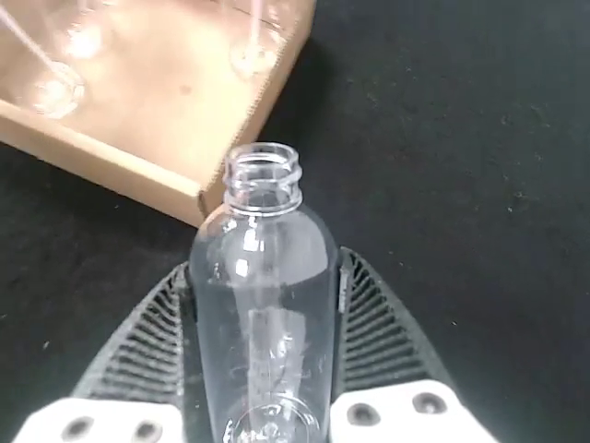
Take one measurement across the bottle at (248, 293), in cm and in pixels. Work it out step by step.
Actual span ≈ 4.0 cm
Edges: (194, 293), (336, 293)
Apparent span = 336 - 194 = 142 px
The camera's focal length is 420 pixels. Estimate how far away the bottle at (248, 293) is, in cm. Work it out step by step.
Depth = focal length · actual span / apparent span = 420 · 4.0 / 142 = 11.8 cm
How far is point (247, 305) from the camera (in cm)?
11.2
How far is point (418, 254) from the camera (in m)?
0.23
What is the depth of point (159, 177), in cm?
17.4
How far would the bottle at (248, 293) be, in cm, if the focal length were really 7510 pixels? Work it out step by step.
Depth = focal length · actual span / apparent span = 7510 · 4.0 / 142 = 211.5 cm
